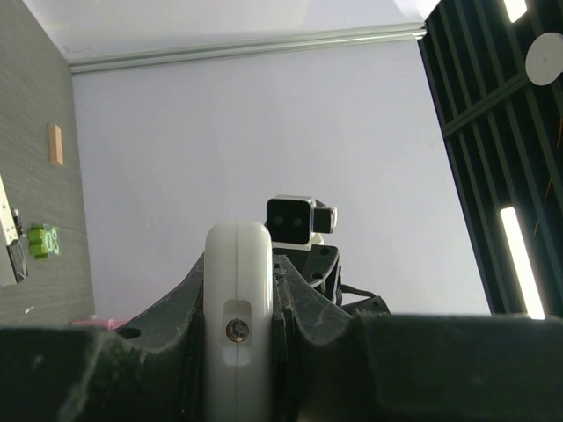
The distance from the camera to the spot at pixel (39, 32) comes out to 70.6 cm.
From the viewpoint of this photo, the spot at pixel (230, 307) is 8.7 cm away.
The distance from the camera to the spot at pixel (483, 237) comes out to 272.3 cm.
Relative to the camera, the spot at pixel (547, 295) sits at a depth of 222.9 cm.
